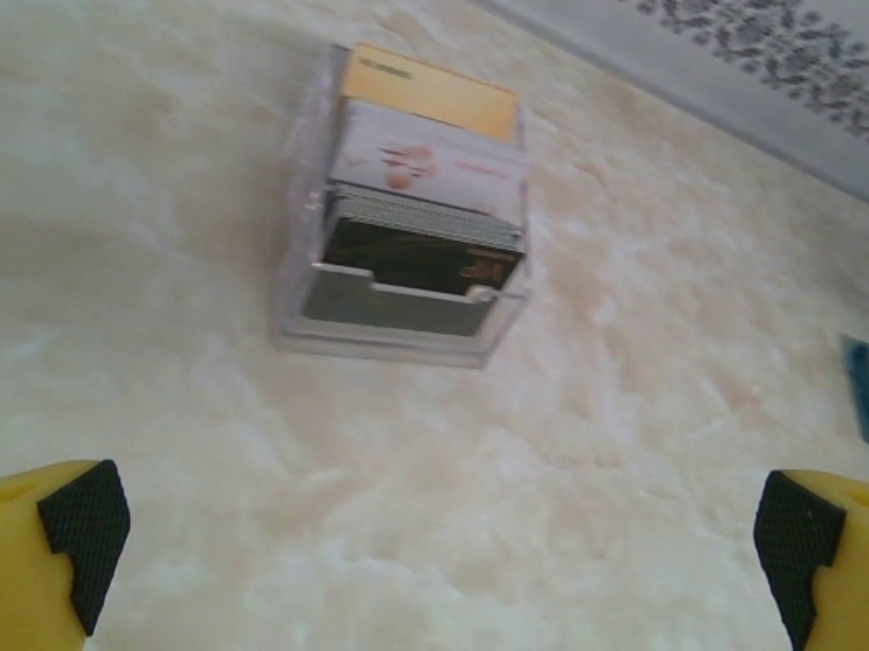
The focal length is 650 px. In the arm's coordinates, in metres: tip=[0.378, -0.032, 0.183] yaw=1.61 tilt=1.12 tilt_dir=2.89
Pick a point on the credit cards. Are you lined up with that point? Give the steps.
Credit cards: pixel (422, 190)
Where the gripper would land if lowered vertically: (183, 599)
Offset right in the image ≈ 0.056 m
Offset up in the image ≈ 0.158 m
Image right, in the arm's axes = (cos(yaw), sin(yaw)) = (cos(1.61), sin(1.61)) = (-0.039, 0.999)
Image up, in the arm's axes = (-sin(yaw), cos(yaw)) = (-0.999, -0.039)
Move = offset right * image right + offset up * image up = 0.056 * (-0.039, 0.999) + 0.158 * (-0.999, -0.039) = (-0.160, 0.050) m
New position = tip + move = (0.378, -0.032) + (-0.160, 0.050) = (0.218, 0.018) m
Length of the move = sqrt((-0.160)^2 + 0.050^2) = 0.168 m
Lined up (within 0.02 m)? 0.168 >= 0.02, so no
